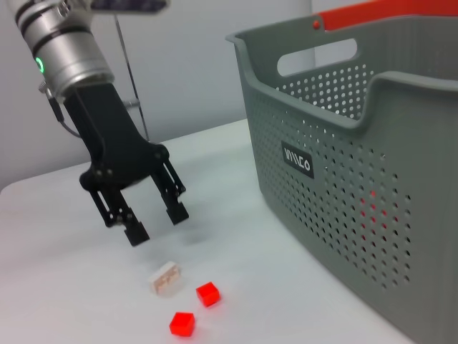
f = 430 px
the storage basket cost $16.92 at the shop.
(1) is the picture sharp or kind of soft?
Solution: it's a bit soft and grainy, though the main things are still easy to make out.
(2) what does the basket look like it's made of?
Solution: grey plastic
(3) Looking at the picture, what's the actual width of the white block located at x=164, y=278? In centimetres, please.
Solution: 2
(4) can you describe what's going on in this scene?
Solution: a white and black robot arm with a two-fingered gripper is reaching over a white surface with a few small blocks on it, two red and one whitish. a big grey basket full of little holes stands on the right, with something red along its top edge.
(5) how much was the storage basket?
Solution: the storage basket was $16.92.
